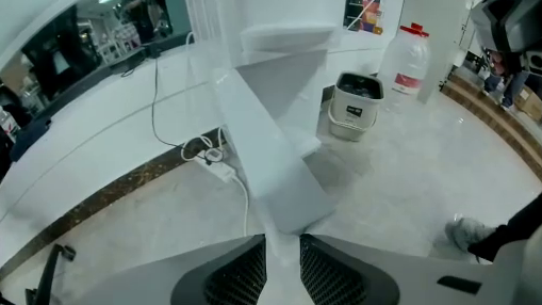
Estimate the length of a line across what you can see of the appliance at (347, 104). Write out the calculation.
Real size ≈ 18.1 cm
Edges: (331, 100), (376, 113)
Apparent size = √((376 − 331)² + (113 − 100)²) = 47 px
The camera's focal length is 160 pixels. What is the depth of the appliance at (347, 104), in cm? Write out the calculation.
Depth = focal length × real size ÷ apparent size = 160 × 18.1 ÷ 47 = 61.6 cm
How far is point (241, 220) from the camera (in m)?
0.478
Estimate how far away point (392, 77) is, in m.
0.742
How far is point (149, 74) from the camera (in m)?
0.364
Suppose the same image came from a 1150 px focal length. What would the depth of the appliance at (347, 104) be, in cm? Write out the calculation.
Depth = focal length × real size ÷ apparent size = 1150 × 18.1 ÷ 47 = 442.9 cm
